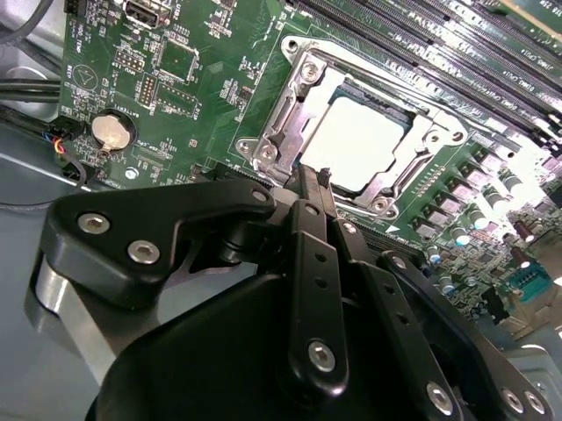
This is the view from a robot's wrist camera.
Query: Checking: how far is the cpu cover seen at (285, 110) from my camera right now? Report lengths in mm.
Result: Looks like 167 mm.
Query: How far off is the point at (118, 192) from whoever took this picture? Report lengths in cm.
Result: Roughly 8.2 cm.
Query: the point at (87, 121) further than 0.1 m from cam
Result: Yep.
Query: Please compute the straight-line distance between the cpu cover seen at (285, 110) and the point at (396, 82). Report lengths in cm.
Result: About 5.3 cm apart.
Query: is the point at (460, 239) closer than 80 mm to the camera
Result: Nope.
